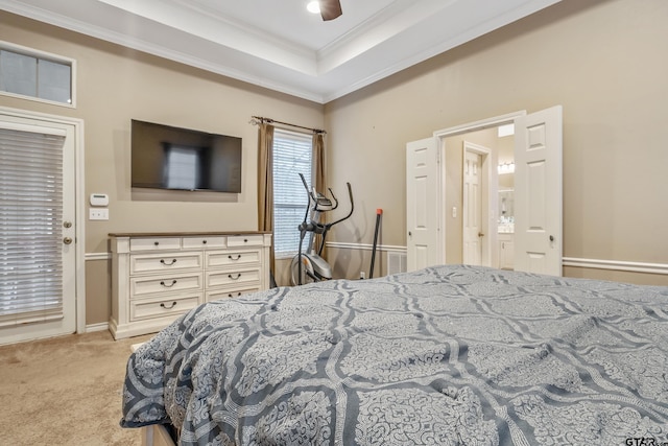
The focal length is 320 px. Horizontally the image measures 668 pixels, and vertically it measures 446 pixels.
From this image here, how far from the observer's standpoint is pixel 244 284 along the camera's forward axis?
3.78m

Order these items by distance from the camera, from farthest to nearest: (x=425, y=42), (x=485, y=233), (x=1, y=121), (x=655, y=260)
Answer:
(x=485, y=233) → (x=425, y=42) → (x=1, y=121) → (x=655, y=260)

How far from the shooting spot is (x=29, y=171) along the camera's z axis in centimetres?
295

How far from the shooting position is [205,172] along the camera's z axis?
391 cm

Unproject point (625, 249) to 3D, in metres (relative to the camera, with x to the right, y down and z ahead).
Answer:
(2.27, 0.20, 2.51)

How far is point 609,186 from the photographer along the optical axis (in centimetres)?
258

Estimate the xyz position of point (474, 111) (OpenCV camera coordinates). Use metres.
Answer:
(1.48, -1.18, 3.40)

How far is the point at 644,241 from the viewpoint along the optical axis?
2424 mm

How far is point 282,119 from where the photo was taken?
4652 mm

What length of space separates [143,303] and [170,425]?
225 centimetres

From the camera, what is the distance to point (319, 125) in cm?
513

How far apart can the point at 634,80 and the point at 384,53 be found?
232cm

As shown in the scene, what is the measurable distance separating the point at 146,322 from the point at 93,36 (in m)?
2.93

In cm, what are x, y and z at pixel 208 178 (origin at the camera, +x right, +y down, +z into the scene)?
(-153, -55, 393)

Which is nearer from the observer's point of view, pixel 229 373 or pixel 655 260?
pixel 229 373

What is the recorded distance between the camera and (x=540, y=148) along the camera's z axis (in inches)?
111

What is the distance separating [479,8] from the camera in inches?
118

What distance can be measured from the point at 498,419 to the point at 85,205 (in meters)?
3.87

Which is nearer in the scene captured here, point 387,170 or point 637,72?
point 637,72

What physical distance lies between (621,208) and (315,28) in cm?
347

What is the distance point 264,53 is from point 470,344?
401cm

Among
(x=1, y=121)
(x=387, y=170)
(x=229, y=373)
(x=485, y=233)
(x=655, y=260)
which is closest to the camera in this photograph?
(x=229, y=373)

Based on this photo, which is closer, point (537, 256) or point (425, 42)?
point (537, 256)
